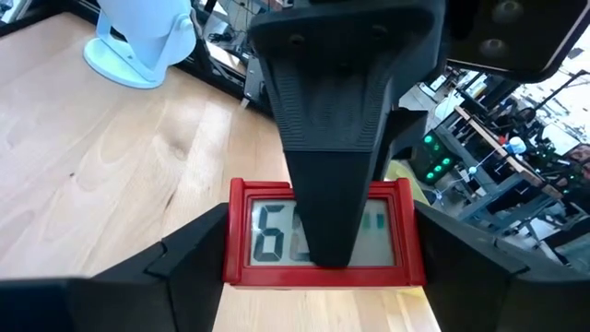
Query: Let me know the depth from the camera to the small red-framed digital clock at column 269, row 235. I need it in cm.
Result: 9.8 centimeters.
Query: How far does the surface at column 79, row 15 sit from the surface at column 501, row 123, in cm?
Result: 420.4 centimeters.
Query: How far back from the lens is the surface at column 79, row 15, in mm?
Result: 461 millimeters.
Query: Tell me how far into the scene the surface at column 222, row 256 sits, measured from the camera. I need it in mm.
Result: 90 millimeters.
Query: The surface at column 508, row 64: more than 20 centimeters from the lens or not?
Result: No.
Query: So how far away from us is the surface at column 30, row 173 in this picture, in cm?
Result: 25.3 centimeters.
